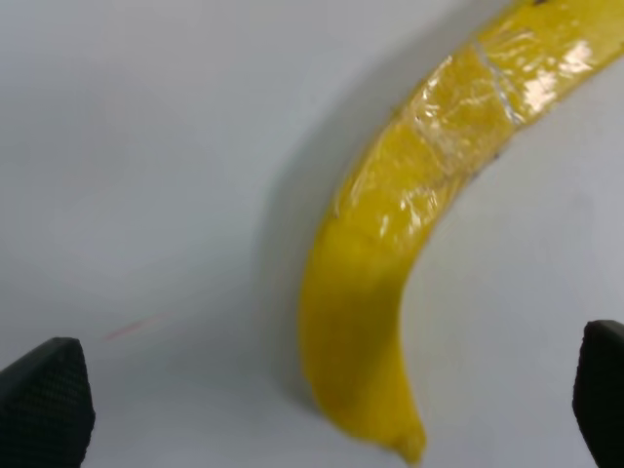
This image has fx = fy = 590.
**Is the target, the banana at (389, 284), left or right of where the fingers are? Answer in a sentence.**
For the banana at (389, 284), it's right.

**How far ahead, along the approach direction, is the banana at (389, 284) from the gripper fingers? (Unit: centimetres) Tell me briefly.**
Approx. 5.6 centimetres.

